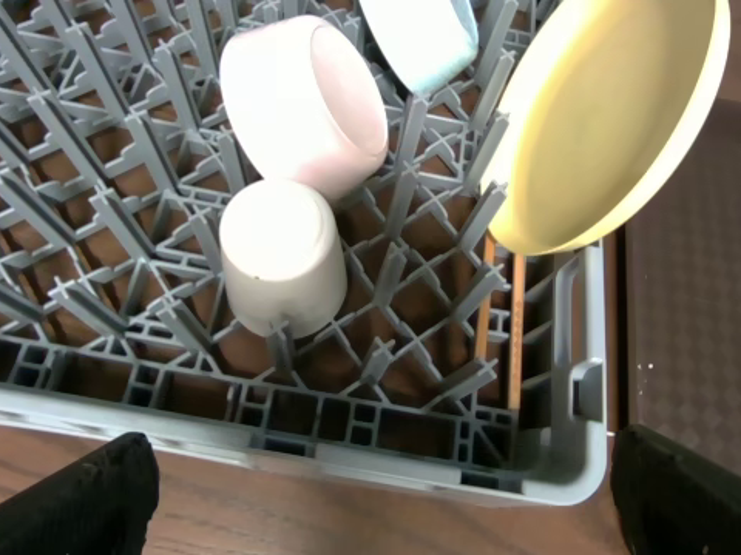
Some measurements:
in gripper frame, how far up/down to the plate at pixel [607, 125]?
24 millimeters up
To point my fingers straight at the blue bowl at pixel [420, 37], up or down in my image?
up
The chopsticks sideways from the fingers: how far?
90 millimeters to the right
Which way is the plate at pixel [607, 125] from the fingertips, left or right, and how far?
134 millimeters to the right
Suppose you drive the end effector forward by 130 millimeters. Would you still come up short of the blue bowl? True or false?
true
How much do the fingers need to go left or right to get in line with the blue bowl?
27 millimeters to the right
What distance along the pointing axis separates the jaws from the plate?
232 millimeters
